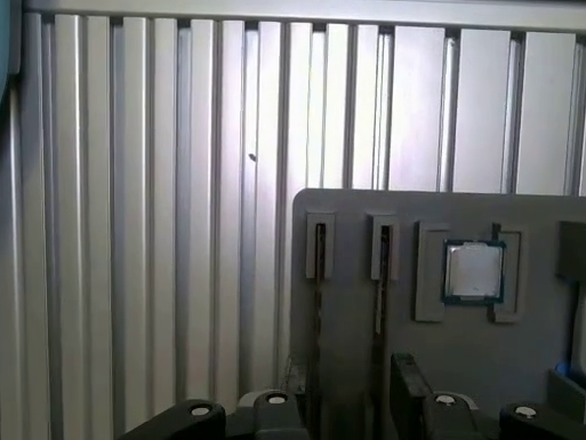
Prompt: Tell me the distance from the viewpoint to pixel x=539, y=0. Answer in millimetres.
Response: 264

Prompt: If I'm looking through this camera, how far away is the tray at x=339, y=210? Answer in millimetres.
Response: 265

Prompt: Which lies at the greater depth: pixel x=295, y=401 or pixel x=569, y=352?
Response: pixel x=569, y=352

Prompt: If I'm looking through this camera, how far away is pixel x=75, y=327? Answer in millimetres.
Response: 283

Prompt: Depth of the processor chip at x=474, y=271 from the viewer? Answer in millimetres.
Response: 253

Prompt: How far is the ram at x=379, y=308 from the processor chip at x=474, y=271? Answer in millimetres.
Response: 58

